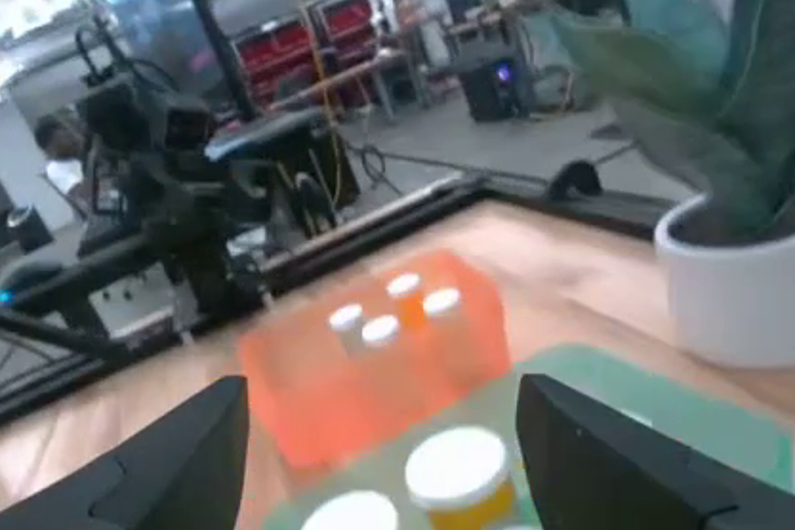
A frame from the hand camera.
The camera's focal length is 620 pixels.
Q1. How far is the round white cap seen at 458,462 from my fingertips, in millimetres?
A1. My estimate: 171 millimetres.

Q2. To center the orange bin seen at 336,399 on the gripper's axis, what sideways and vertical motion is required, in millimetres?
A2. You'd move 2 millimetres to the left and 149 millimetres down.

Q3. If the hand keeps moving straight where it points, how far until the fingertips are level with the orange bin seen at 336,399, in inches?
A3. I'd say 10.3 inches.

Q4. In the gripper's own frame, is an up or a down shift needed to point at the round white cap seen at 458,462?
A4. Go down.

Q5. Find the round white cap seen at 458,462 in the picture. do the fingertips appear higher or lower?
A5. The fingertips are higher in the picture.

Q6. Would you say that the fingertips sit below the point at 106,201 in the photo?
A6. Yes.

